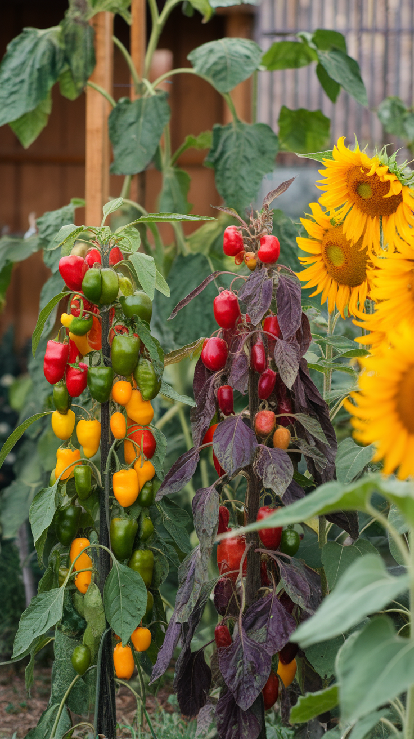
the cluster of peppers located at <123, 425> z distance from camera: 1.31 meters.
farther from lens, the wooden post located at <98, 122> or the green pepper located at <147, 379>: The wooden post.
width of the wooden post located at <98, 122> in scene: 0.04 meters.
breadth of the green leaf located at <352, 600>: 0.10 meters.
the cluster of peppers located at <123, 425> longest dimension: 0.56 meters.
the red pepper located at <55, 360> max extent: 0.06 meters.
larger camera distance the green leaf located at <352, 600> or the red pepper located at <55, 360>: The red pepper.
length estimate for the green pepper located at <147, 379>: 0.06 meters.
